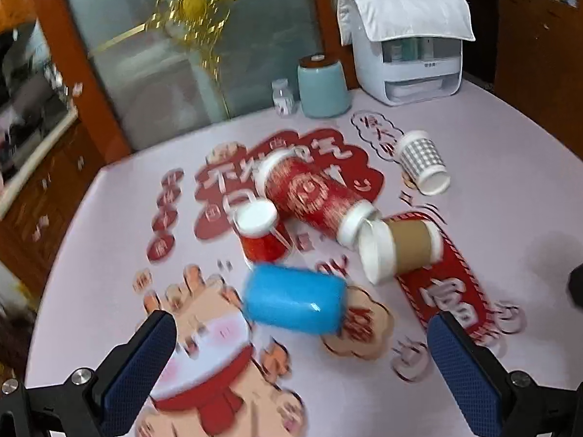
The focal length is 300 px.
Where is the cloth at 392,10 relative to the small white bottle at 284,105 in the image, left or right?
right
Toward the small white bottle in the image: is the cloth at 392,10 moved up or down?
down
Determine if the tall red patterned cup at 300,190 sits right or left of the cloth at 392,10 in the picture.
left
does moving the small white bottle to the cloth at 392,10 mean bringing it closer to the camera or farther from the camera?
closer
